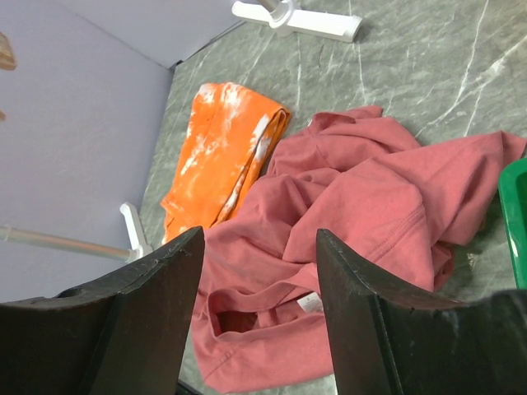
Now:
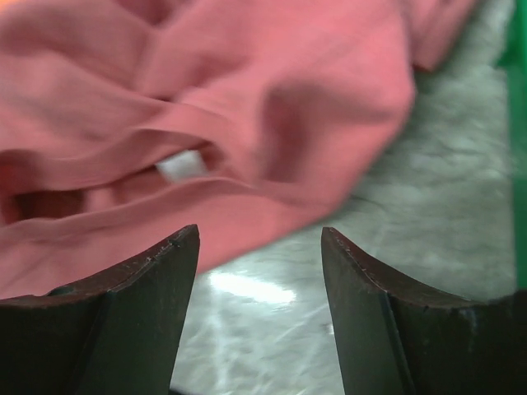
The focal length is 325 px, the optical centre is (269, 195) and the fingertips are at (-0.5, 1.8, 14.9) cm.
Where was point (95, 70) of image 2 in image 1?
[262, 249]
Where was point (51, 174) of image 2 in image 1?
[239, 303]
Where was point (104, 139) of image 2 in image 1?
[266, 285]
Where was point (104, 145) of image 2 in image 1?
[266, 288]
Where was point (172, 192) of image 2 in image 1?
[304, 319]
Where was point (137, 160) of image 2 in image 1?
[283, 296]
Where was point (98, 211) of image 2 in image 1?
[263, 328]
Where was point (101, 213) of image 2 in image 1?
[264, 330]
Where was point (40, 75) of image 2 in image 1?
[235, 252]
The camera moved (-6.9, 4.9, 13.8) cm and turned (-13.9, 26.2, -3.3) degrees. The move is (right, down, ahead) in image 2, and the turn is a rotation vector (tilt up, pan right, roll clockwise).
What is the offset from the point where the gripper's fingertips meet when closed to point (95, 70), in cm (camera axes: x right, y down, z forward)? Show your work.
Same point in image 1: (262, 249)
Lens distortion: small
Without the rotation = (262, 249) rotated by (13.9, -26.2, 3.3) degrees = (99, 165)
Disparity in y = 165 − 70 = 95 px
Pixels from centre = 165 − 195 = -30 px
Depth = (focal length × move down − pixels from centre × move ahead) ÷ disparity = (325 × 4.9 − (-30) × 13.8) ÷ 95 = (1592.5 − (-414)) ÷ 95 = 2006.5 ÷ 95 = 21.1 cm
Right of the camera ≈ -11.4 cm
Down from the camera ≈ -8.3 cm
Offset = (right, down, depth) − fingertips = (-11.4, -8.3, 21.1) − (-0.5, 1.8, 14.9) = (-10.9, -10.1, 6.2) cm
If I closed now, would that point be between the fingertips? no
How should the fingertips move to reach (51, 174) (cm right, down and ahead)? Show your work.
Same point in image 1: (239, 303)
Lens distortion: small
Without the rotation = (239, 303) rotated by (13.9, -26.2, 3.3) degrees = (71, 223)
Disparity in y = 223 − 174 = 49 px
Pixels from centre = 223 − 195 = 28 px
Depth = (focal length × move down − pixels from centre × move ahead) ÷ disparity = (325 × 4.9 − 28 × 13.8) ÷ 49 = (1592.5 − 386.4) ÷ 49 = 1206.1 ÷ 49 = 24.6 cm
Right of the camera ≈ -16.8 cm
Down from the camera ≈ -1.6 cm
Offset = (right, down, depth) − fingertips = (-16.8, -1.6, 24.6) − (-0.5, 1.8, 14.9) = (-16.3, -3.4, 9.7) cm
If I closed now, would that point be between the fingertips? no
